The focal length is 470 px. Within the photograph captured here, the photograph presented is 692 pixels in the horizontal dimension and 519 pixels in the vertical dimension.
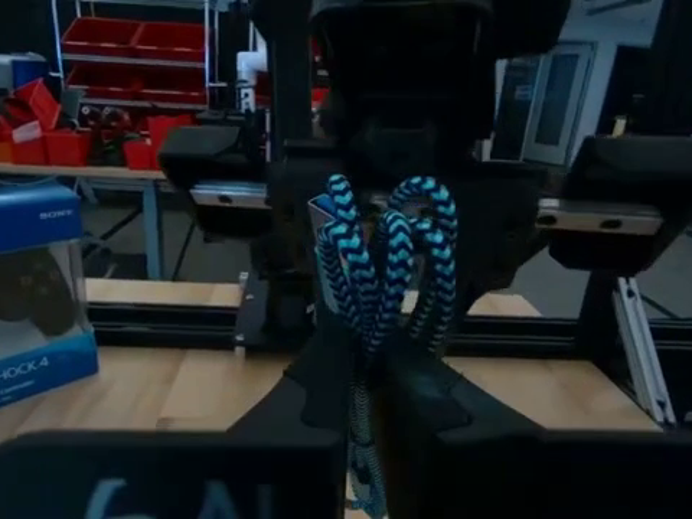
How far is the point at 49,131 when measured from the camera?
1747mm

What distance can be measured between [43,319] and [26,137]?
1694 millimetres

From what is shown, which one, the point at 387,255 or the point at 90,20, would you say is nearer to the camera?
the point at 387,255

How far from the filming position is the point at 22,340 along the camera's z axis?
1.346 ft

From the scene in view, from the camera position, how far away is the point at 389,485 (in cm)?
8.3

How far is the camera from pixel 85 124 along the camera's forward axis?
6.013 feet

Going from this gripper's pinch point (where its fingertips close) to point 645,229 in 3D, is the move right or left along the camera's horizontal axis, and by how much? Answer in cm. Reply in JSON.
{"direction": "right", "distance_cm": 9.7}

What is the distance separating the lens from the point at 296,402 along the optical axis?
66mm

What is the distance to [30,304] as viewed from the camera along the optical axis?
406 mm

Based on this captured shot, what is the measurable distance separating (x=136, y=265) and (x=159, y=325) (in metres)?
2.378

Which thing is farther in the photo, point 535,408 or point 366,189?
point 535,408

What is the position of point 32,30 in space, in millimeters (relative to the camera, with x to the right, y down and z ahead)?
(-2750, -2004, 3927)

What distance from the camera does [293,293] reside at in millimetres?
518

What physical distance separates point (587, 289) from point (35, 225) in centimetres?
57.1

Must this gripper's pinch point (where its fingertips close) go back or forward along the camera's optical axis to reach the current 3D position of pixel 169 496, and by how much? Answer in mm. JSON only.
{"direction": "back", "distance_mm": 76}

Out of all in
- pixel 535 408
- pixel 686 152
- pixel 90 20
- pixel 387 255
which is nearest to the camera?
pixel 387 255

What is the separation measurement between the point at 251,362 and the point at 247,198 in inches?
13.58

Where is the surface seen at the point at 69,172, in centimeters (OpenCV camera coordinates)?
(-105.4, -33.3, 171.9)

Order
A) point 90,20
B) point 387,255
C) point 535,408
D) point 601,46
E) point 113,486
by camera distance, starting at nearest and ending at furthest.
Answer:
1. point 113,486
2. point 387,255
3. point 535,408
4. point 90,20
5. point 601,46

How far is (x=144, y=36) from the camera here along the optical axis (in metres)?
3.812

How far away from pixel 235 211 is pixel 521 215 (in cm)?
11.8

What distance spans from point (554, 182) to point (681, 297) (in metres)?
3.450

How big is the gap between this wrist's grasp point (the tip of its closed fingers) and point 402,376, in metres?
0.034

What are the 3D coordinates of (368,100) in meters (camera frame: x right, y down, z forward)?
(0.008, -0.056, 0.164)

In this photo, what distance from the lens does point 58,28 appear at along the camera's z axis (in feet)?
12.713

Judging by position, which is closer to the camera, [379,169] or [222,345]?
[379,169]

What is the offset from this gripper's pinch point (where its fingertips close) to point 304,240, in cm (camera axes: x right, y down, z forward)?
(-1.9, -2.7, 5.4)
